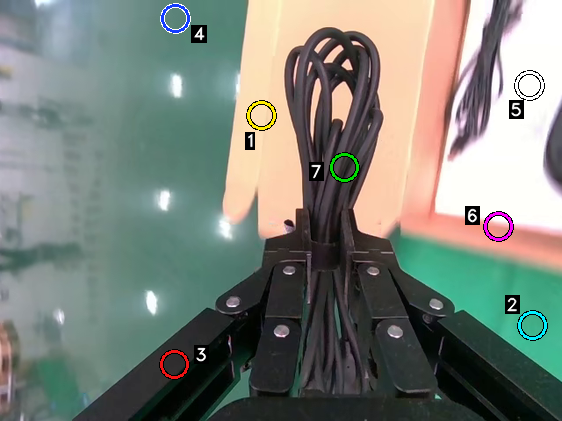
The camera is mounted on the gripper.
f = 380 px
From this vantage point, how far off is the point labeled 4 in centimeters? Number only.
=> 61.8
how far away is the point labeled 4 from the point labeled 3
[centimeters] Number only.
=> 64.6
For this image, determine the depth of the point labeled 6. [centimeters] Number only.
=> 29.8
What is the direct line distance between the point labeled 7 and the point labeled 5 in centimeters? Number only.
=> 22.0
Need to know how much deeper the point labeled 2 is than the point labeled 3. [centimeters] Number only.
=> 19.5
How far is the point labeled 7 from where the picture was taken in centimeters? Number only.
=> 15.4
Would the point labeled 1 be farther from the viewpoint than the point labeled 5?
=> yes
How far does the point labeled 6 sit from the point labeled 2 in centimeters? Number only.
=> 8.1
